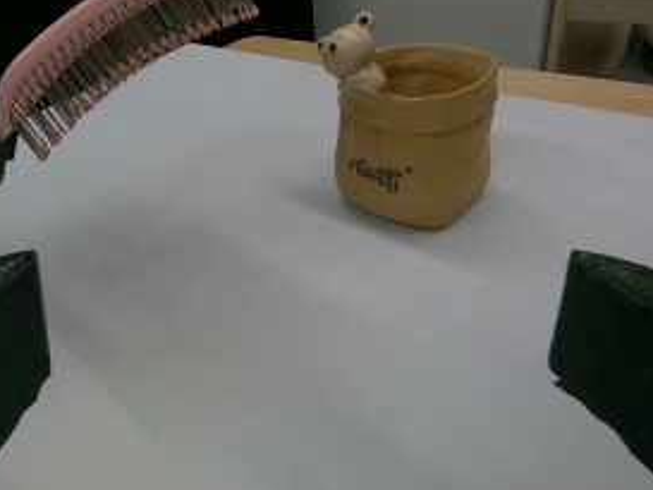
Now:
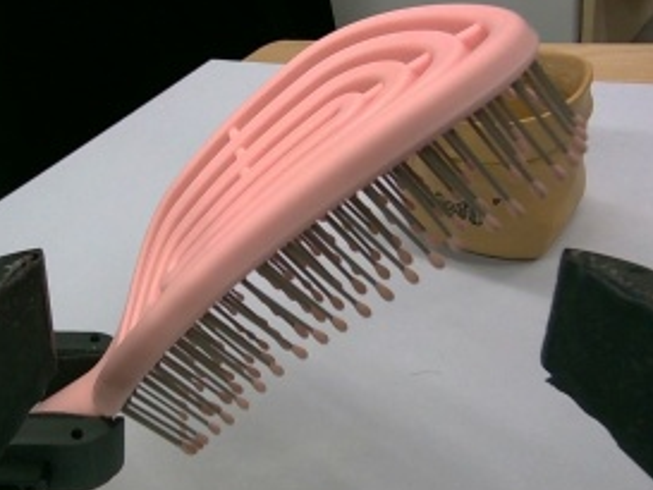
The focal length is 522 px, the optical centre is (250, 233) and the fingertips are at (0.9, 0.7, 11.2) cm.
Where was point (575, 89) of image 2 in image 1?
[476, 80]
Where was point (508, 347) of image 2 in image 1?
[414, 300]
